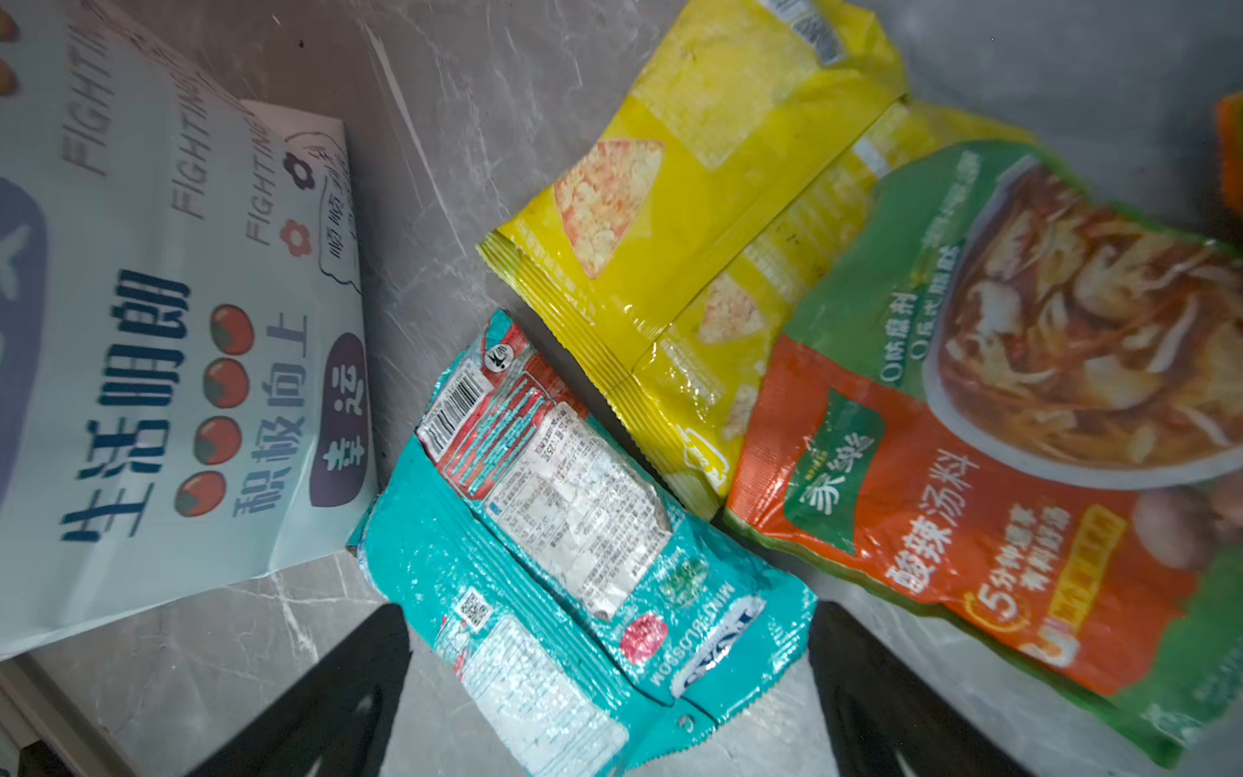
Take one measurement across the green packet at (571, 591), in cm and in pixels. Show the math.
Physical span ≈ 15.1 cm
Opposite edges: (409, 444), (718, 725)
Apparent span = √((718 - 409)² + (725 - 444)²) = 418 px
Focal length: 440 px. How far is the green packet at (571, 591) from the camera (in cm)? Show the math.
Distance = focal length · physical span / apparent span = 440 · 15.1 / 418 = 15.9 cm
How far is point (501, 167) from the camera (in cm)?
20.0
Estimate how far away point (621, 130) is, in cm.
14.1
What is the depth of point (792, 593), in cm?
14.4
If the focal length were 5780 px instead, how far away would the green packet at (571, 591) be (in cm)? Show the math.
Distance = focal length · physical span / apparent span = 5780 · 15.1 / 418 = 208.8 cm
